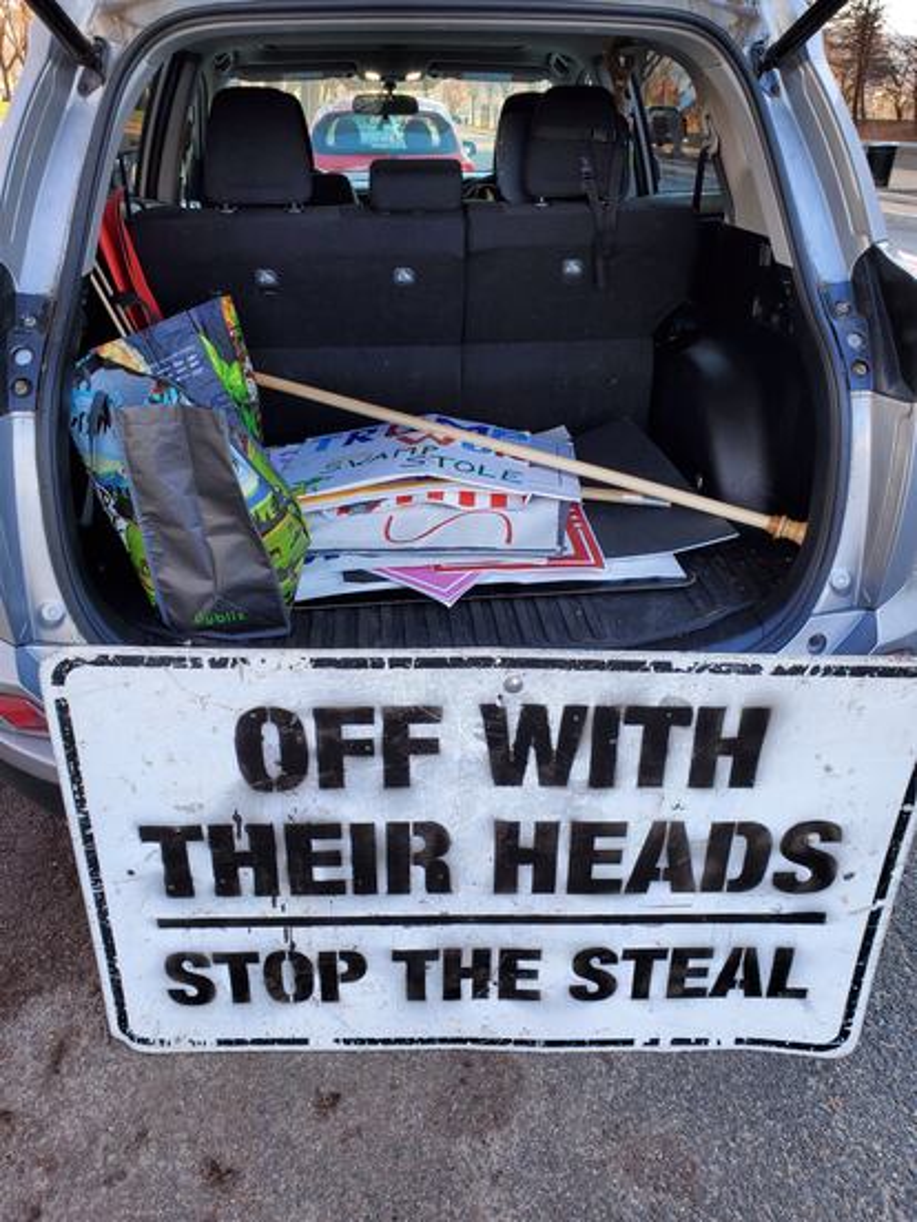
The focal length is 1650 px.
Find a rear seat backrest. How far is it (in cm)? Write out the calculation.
Pixel: (557, 277)
Edges: (548, 423), (596, 87)
Span in the image = √((596 − 548)² + (423 − 87)²) = 339 px
Real span ≈ 67.9 cm
Distance from the camera = focal length × real span / span in the image = 1650 × 67.9 / 339 = 330.5 cm
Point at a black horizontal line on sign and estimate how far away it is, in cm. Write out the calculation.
Pixel: (490, 919)
Edges: (165, 926), (822, 913)
Span in the image = √((822 − 165)² + (926 − 913)²) = 657 px
Real span ≈ 86.6 cm
Distance from the camera = focal length × real span / span in the image = 1650 × 86.6 / 657 = 217.5 cm
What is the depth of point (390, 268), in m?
3.215
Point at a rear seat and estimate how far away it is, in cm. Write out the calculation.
Pixel: (430, 273)
Edges: (138, 242), (683, 299)
Span in the image = √((683 − 138)² + (299 − 242)²) = 548 px
Real span ≈ 108.0 cm
Distance from the camera = focal length × real span / span in the image = 1650 × 108.0 / 548 = 325.2 cm
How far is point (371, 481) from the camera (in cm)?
301.5
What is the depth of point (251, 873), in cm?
214.1
